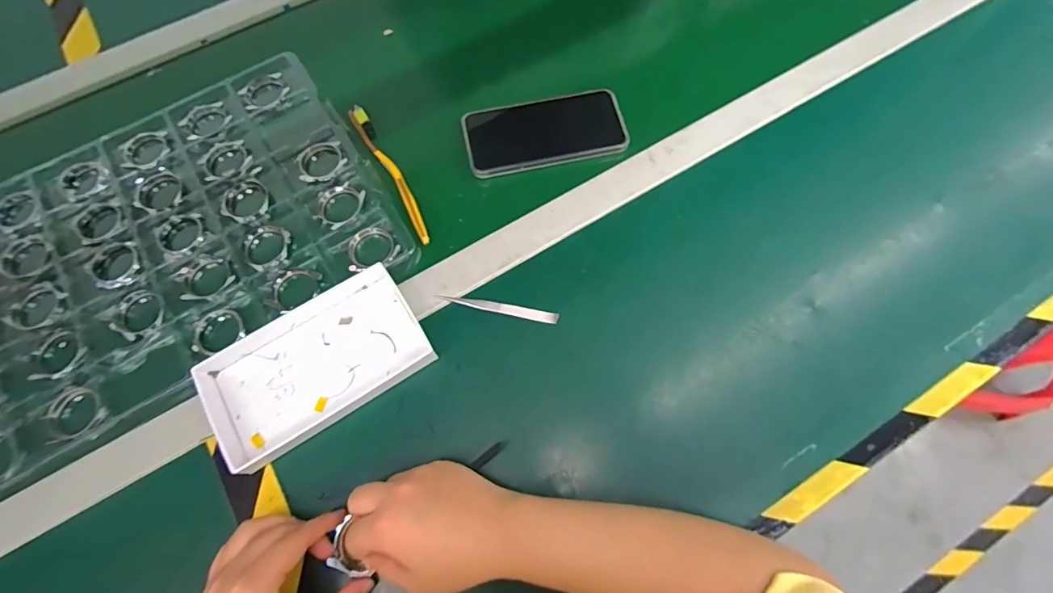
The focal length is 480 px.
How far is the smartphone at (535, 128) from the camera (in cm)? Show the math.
Opposite edges: (465, 147), (622, 117)
Real span parallel to the image plane ≈ 16.6 cm
Span in the image = √((622 - 465)² + (147 - 117)²) = 160 px
Distance = focal length × real span / span in the image = 480 × 16.6 / 160 = 49.8 cm
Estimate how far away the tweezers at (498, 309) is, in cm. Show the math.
Opposite edges: (437, 296), (558, 320)
Real span parallel to the image plane ≈ 11.0 cm
Span in the image = √((558 - 437)² + (320 - 296)²) = 123 px
Distance = focal length × real span / span in the image = 480 × 11.0 / 123 = 42.9 cm
